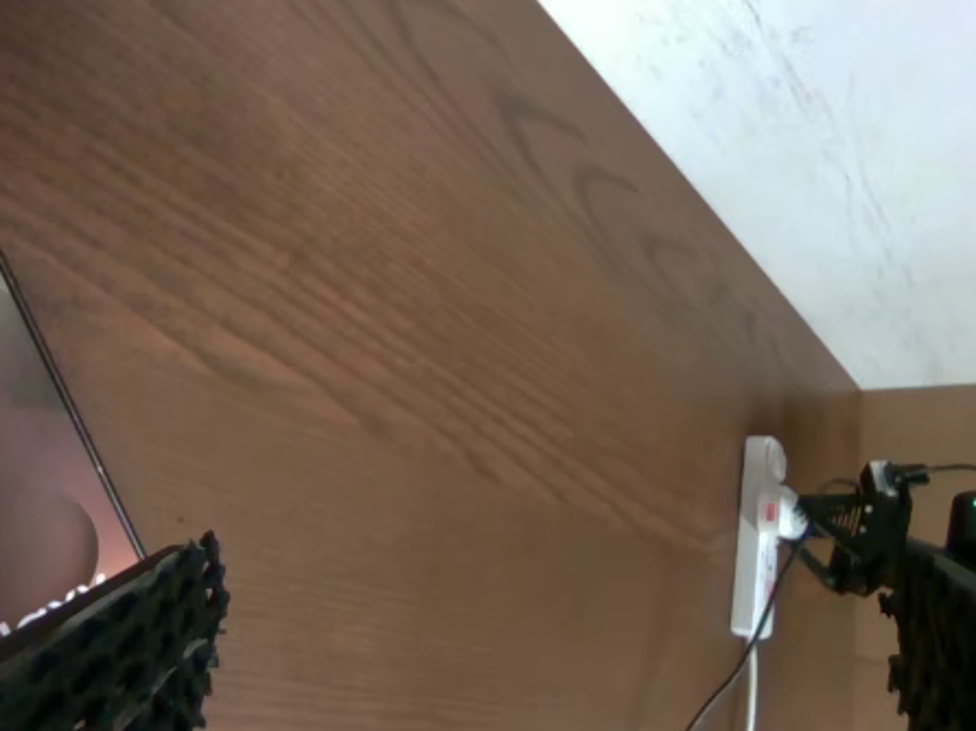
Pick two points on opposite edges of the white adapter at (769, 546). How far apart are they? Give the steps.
Actual size ≈ 17.2 cm
Opposite edges: (765, 604), (777, 440)
Size in pixels = sqrt((777 - 765)^2 + (604 - 440)^2) = 164 px
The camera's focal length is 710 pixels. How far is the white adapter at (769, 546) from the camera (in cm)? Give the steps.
Depth = focal length * actual size / size in pixels = 710 * 17.2 / 164 = 74.5 cm
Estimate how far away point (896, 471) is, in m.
0.716
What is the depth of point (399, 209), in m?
0.415
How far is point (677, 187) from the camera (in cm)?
70.7
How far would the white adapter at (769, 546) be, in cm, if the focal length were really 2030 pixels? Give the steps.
Depth = focal length * actual size / size in pixels = 2030 * 17.2 / 164 = 212.9 cm
